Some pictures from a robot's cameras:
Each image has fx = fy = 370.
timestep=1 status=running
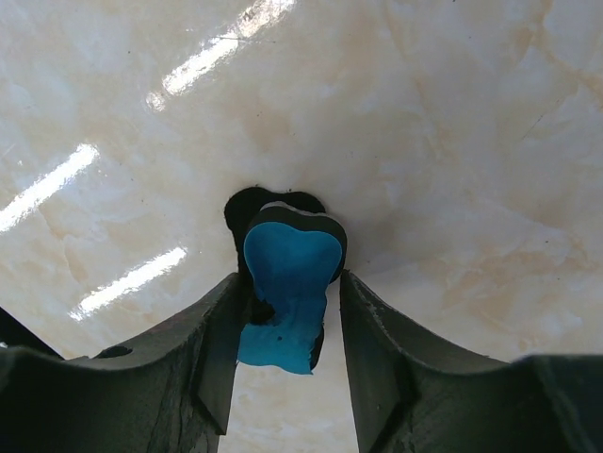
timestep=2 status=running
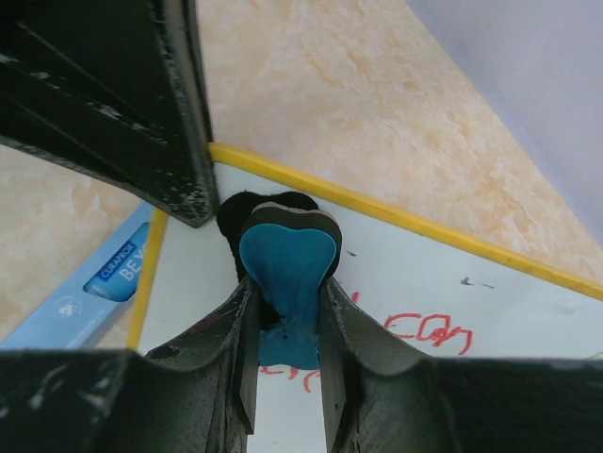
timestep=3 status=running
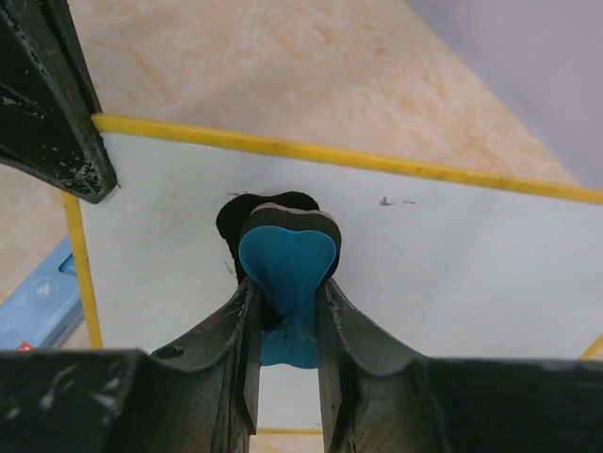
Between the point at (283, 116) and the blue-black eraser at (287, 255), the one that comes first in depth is the blue-black eraser at (287, 255).
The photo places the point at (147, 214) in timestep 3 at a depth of 16 cm.
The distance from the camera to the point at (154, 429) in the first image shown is 7 cm.
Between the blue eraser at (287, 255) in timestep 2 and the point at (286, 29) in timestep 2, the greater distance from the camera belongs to the point at (286, 29) in timestep 2.
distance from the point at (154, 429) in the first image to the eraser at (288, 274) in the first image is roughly 7 cm
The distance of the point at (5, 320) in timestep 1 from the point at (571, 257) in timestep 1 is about 27 cm.
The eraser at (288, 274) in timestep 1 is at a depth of 13 cm.
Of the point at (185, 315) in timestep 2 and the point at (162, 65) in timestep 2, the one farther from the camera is the point at (185, 315) in timestep 2.
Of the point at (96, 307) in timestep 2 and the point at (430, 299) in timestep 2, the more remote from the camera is the point at (96, 307) in timestep 2.
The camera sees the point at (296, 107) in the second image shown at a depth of 38 cm.
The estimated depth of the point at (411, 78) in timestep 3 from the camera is 43 cm.
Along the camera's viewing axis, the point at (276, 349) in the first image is 15 cm out.
